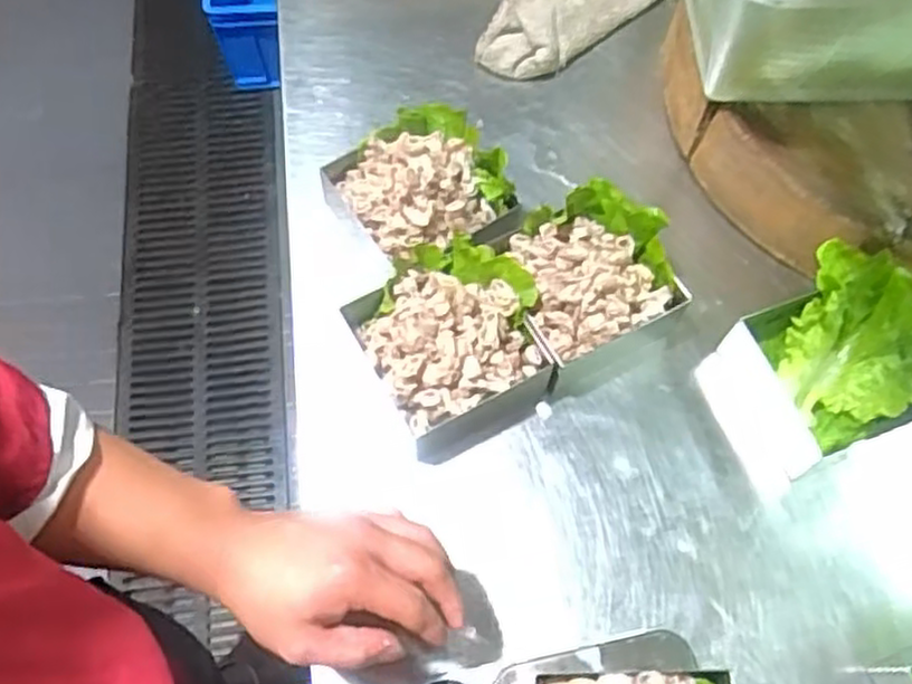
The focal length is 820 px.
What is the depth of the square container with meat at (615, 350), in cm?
65.9
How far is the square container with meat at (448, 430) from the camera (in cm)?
63.0
